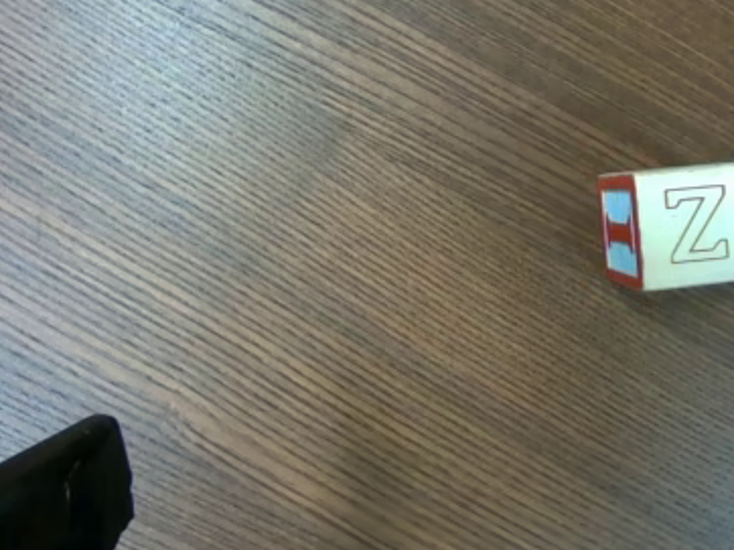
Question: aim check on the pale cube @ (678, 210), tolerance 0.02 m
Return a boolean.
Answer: false

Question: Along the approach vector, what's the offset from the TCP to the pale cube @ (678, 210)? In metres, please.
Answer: Looks like 0.077 m.

